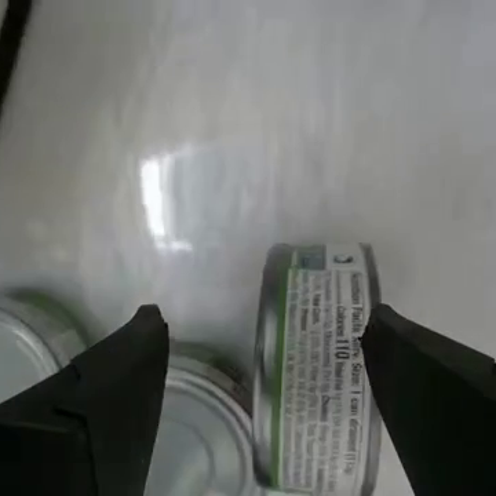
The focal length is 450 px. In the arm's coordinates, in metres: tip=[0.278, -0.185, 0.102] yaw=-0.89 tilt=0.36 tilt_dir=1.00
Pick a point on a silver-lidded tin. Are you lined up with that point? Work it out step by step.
Silver-lidded tin: at (316, 411)
Where the gripper would land: (270, 295)
Error right in the image ~ 0.014 m
Error up in the image ~ -0.024 m
Image right, in the arm's axes = (cos(yaw), sin(yaw)) = (cos(-0.89), sin(-0.89)) = (0.629, -0.777)
Image up, in the arm's axes = (-sin(yaw), cos(yaw)) = (0.777, 0.629)
Move = error right * image right + error up * image up = 0.014 * (0.629, -0.777) + (-0.024) * (0.777, 0.629) = (-0.010, -0.026) m
New position = tip + move = (0.278, -0.185) + (-0.010, -0.026) = (0.268, -0.211) m
Distance to move = sqrt((-0.010)**2 + (-0.026)**2) = 0.028 m
Lined up (within 0.02 m)? 0.028 >= 0.02, so no
